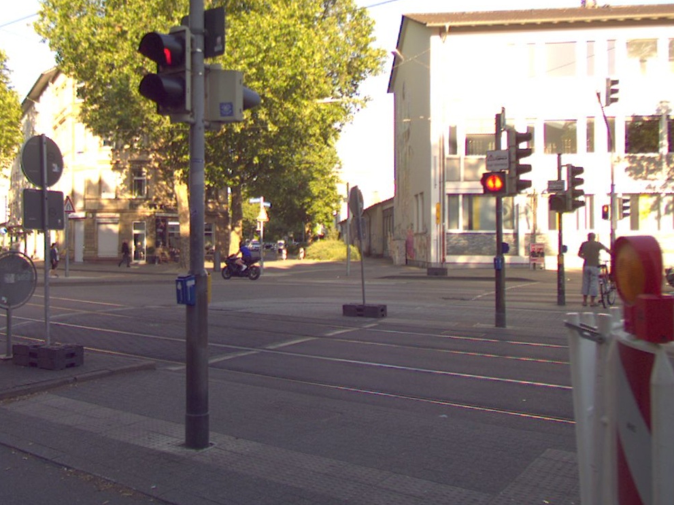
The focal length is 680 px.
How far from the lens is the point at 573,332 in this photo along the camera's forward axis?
1222cm

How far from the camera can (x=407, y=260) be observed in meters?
43.6

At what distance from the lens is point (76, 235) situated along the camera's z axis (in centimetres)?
4685

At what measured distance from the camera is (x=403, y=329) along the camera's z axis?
40.1 ft

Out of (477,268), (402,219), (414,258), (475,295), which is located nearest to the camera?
(475,295)

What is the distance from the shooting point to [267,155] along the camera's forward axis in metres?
40.2

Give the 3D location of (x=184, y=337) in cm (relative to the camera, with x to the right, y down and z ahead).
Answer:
(-245, 134, 1074)

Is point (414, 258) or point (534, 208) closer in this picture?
point (534, 208)

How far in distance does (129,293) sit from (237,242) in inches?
986

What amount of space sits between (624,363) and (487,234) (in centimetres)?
2737

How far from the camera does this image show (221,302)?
17868 millimetres

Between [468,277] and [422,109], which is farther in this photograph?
[422,109]

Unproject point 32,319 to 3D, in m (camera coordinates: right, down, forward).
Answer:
(-6.05, 1.34, 12.75)

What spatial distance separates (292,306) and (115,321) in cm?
488

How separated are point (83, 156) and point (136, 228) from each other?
24.3ft

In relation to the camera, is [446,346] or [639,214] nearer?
[446,346]

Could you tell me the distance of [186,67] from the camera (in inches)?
169

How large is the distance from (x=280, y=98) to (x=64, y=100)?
24.0 m

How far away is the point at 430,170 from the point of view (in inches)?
1415

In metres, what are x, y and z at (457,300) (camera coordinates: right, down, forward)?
(3.17, 1.27, 19.57)

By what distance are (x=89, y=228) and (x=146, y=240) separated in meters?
4.26

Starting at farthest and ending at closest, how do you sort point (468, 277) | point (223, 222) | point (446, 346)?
point (223, 222), point (468, 277), point (446, 346)

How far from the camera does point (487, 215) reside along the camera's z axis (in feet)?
120
